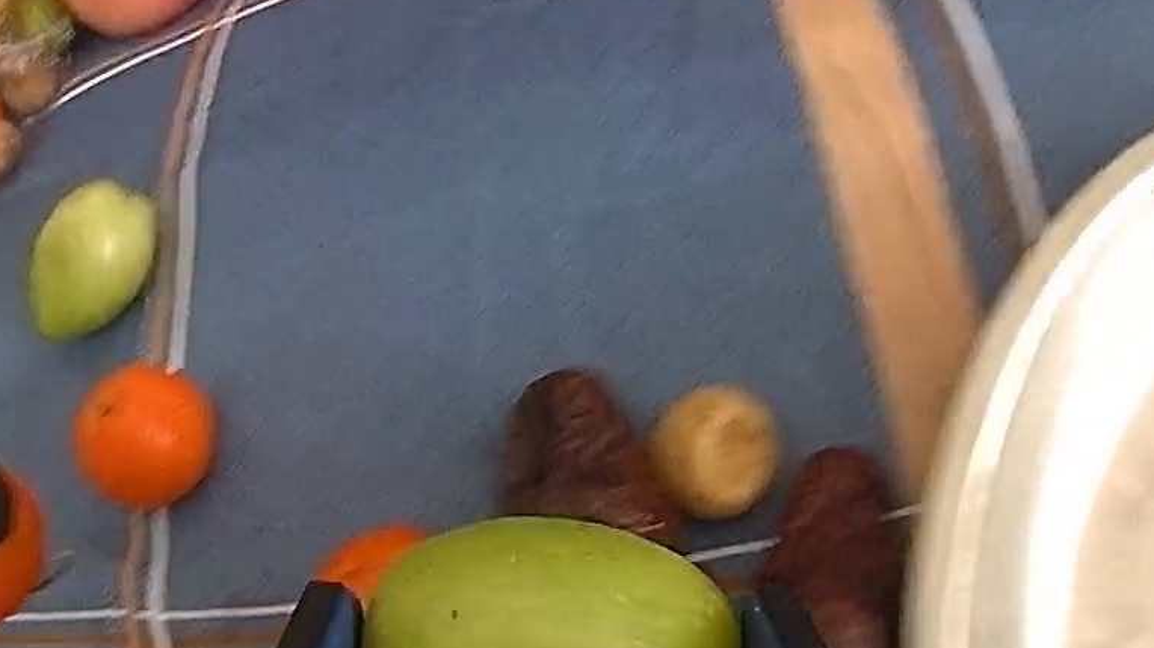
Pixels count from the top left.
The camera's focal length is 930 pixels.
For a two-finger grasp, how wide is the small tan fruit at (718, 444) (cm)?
2.6
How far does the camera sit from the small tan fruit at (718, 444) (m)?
0.181
